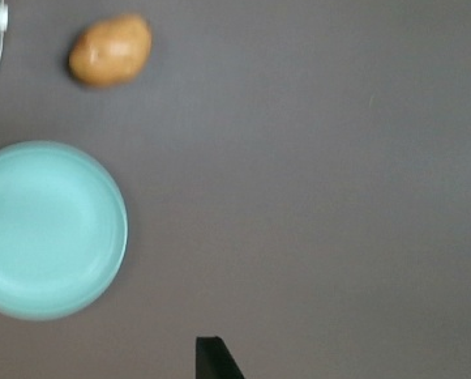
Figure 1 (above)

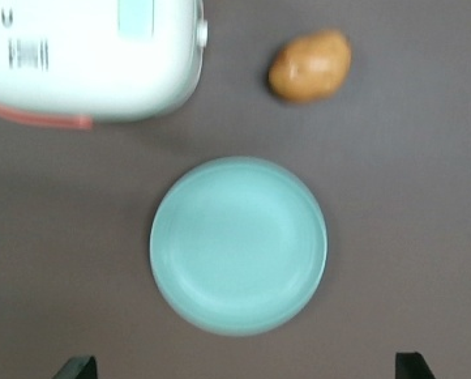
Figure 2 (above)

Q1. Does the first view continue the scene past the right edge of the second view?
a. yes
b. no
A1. a

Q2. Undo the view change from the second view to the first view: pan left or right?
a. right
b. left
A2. b

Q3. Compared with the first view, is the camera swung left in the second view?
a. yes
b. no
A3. a

